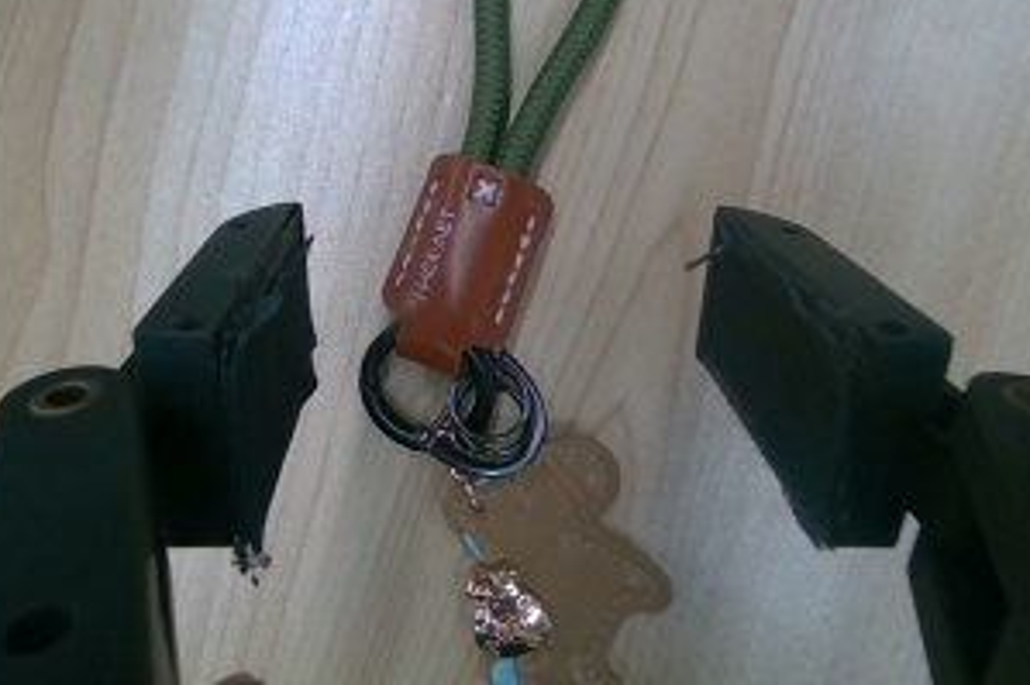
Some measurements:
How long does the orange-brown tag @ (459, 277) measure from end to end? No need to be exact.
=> 0.04 metres or so.
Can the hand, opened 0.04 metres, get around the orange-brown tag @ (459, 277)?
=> Yes.
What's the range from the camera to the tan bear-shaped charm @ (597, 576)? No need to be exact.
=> It's roughly 0.15 metres from the lens.
